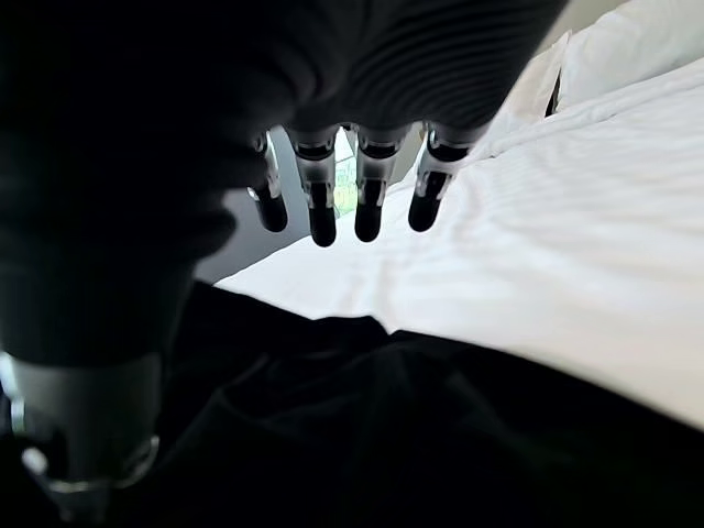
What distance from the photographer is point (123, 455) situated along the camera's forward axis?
6.3cm

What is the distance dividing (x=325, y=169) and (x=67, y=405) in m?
0.112

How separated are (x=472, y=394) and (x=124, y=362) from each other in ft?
0.320

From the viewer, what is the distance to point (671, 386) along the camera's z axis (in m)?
0.126

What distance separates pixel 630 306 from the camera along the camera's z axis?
16.5 centimetres

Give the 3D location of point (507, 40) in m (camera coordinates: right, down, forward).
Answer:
(0.032, -0.044, 0.064)

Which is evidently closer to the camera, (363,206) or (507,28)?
(507,28)

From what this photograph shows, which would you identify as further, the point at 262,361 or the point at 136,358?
the point at 262,361

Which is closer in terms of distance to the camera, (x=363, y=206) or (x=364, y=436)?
(x=364, y=436)

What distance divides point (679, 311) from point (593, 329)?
0.107ft

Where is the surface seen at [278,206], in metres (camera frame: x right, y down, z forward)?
(-0.026, -0.035, 0.160)

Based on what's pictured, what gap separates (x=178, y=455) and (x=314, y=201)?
109 mm

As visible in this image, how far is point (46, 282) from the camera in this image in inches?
1.78

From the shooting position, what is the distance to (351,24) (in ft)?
0.178

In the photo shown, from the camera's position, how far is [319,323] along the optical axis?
0.852 ft

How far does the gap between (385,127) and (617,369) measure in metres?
0.140

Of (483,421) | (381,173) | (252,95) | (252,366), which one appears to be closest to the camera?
(252,95)

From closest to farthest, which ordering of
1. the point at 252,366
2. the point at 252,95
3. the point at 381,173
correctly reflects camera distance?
the point at 252,95, the point at 381,173, the point at 252,366

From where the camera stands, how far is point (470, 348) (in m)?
0.175

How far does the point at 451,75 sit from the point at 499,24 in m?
0.012

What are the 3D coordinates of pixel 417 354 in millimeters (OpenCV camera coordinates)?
(34, 30, 143)

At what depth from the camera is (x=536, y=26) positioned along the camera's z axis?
63 millimetres

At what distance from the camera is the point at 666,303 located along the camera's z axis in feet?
0.515
